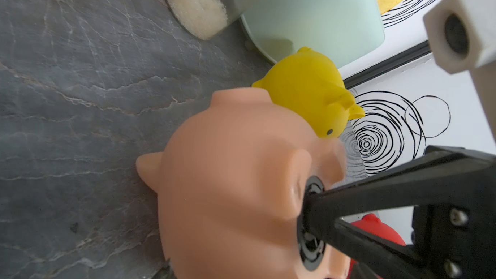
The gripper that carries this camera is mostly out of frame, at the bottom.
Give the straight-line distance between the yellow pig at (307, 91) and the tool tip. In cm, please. 19.8 cm
